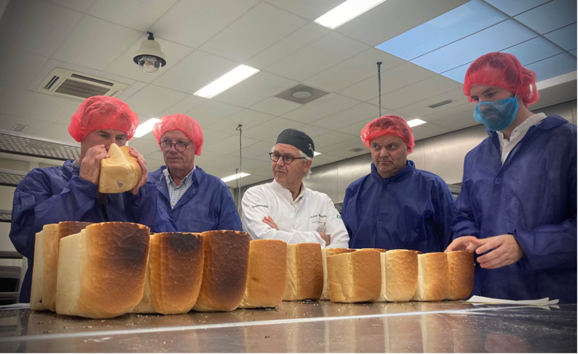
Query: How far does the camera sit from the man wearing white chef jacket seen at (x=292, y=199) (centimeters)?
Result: 275.9 centimeters
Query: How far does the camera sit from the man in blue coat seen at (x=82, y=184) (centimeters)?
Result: 168.4 centimeters
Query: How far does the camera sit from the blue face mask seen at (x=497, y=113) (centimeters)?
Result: 151.5 centimeters
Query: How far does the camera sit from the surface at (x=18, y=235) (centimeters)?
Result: 169.1 centimeters
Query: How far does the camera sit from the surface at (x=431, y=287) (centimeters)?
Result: 169.3 centimeters
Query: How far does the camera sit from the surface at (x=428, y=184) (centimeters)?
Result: 254.6 centimeters
